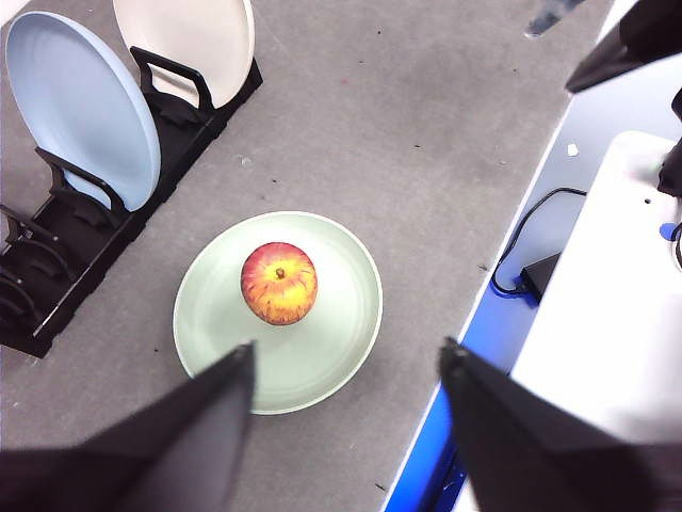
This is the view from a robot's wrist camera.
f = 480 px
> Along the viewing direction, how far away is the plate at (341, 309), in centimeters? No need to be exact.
Around 47 cm
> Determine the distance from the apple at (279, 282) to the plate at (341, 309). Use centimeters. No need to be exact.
Around 9 cm
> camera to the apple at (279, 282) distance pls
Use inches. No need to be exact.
Around 16 in
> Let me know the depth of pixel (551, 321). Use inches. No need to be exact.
Around 17 in
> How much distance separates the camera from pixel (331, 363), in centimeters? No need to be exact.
Around 45 cm
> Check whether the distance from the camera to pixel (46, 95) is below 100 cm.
Yes
